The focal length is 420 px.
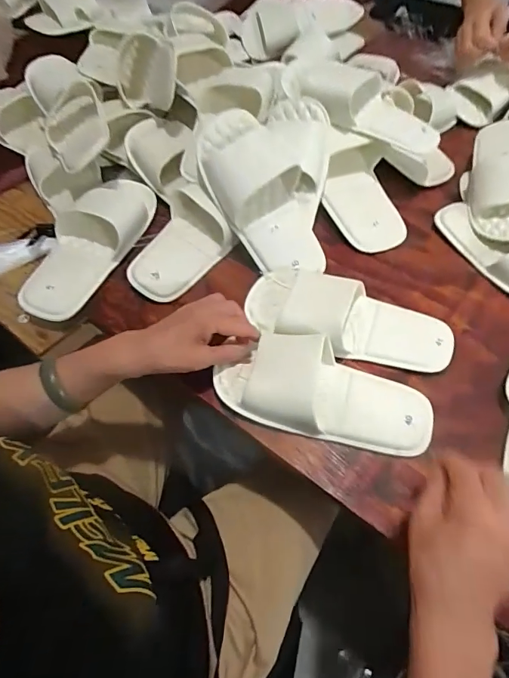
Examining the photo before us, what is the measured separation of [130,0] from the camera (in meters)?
0.973

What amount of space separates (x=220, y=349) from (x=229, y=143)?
0.258 metres

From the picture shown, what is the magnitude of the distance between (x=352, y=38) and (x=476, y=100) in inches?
13.51

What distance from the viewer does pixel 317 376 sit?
45.5 cm

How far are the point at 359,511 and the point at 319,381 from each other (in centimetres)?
13.2

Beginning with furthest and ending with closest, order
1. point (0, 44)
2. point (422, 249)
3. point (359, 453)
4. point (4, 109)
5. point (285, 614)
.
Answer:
point (0, 44) > point (4, 109) > point (422, 249) > point (285, 614) > point (359, 453)

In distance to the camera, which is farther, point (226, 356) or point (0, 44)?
point (0, 44)

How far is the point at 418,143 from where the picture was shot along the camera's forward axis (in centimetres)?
58.7

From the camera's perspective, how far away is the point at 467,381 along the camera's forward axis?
46.6 cm

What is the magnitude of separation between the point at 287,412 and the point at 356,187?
0.362 m

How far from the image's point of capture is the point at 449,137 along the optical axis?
27.98 inches

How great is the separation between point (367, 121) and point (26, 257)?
501 mm

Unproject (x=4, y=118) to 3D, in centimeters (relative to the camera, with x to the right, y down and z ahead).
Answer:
(-44.2, -39.1, 75.0)

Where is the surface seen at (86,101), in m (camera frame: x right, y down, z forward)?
(-0.273, -0.385, 0.688)

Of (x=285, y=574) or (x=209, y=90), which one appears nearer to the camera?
(x=285, y=574)

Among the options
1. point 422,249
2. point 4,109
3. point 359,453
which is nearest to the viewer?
point 359,453

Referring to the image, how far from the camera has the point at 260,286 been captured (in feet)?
1.692

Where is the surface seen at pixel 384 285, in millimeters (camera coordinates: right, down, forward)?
(165, -69, 540)

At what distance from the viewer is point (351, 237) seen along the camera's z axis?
22.83 inches

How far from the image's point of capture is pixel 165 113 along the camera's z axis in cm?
65.6

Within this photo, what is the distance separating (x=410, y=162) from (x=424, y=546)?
51.7 cm

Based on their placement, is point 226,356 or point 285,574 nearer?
point 226,356

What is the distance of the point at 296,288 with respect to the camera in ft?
1.661
